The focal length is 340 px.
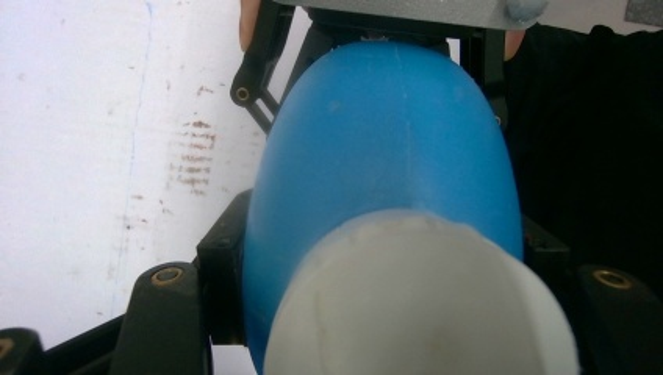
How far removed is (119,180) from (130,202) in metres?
0.024

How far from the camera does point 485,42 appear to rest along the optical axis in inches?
4.75

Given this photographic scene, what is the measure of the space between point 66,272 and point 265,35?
0.355 m

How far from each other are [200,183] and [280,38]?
238mm

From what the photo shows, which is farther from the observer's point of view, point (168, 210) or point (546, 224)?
point (546, 224)

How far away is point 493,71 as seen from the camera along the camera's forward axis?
0.124 meters

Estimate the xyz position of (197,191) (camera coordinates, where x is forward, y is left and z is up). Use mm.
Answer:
(338, 133, -3)

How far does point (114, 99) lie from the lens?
1.079 feet

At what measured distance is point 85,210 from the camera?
13.21 inches

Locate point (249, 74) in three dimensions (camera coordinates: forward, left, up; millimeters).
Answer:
(131, 32, 44)

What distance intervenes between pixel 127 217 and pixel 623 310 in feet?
1.236

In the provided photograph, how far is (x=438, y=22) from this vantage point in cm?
10.9

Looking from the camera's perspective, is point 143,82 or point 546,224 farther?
point 546,224

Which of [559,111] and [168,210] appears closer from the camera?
[168,210]

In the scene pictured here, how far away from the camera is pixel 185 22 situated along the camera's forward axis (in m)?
0.326

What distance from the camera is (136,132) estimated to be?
1.088 ft

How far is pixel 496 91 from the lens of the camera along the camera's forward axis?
12.6 centimetres
